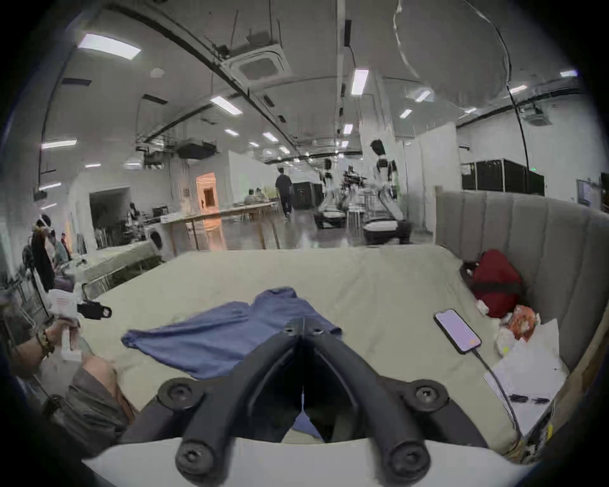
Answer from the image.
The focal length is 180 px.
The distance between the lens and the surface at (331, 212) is 3.861 meters.
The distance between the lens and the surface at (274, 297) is 0.617 meters.
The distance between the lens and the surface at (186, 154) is 5.568 meters.
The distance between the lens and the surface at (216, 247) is 3.670 meters.
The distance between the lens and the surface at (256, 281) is 0.783 meters.
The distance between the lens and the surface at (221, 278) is 0.850 meters.
